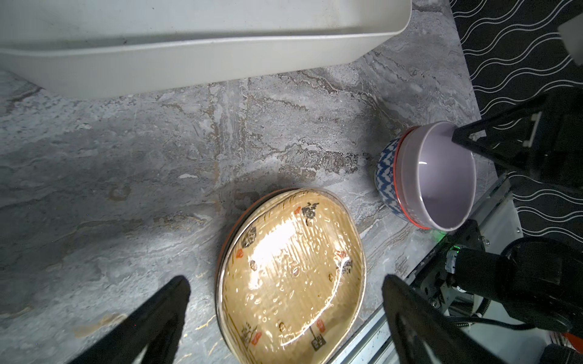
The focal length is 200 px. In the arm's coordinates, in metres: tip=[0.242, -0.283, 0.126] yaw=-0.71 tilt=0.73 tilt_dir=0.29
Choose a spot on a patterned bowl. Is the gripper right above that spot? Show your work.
Patterned bowl: at (386, 180)
Spot straight below the gripper: (242, 250)
Error right in the picture ≈ 0.165 m
Error up in the picture ≈ 0.058 m
Picture right, in the arm's axes = (cos(yaw), sin(yaw)) = (cos(-0.71), sin(-0.71)) = (0.758, -0.652)
Picture up, in the arm's axes = (-sin(yaw), cos(yaw)) = (0.652, 0.758)
Move = error right × picture right + error up × picture up = 0.165 × (0.758, -0.652) + 0.058 × (0.652, 0.758) = (0.163, -0.064) m
New position = tip + move = (0.242, -0.283) + (0.163, -0.064) = (0.405, -0.347) m
Distance to move = √(0.163² + (-0.064)²) = 0.175 m
Lined up (within 0.02 m)? 0.175 ≥ 0.02, so no
